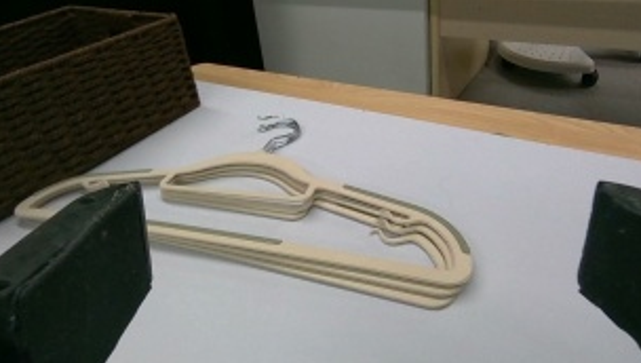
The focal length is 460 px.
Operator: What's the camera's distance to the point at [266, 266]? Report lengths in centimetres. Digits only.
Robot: 34.5
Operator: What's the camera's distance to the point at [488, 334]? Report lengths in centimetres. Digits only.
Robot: 27.4
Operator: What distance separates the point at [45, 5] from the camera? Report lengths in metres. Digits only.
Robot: 1.091
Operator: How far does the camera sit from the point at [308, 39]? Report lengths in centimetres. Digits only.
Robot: 172.6
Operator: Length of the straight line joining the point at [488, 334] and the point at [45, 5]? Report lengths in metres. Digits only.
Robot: 1.233
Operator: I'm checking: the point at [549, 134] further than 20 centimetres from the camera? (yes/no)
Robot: Yes
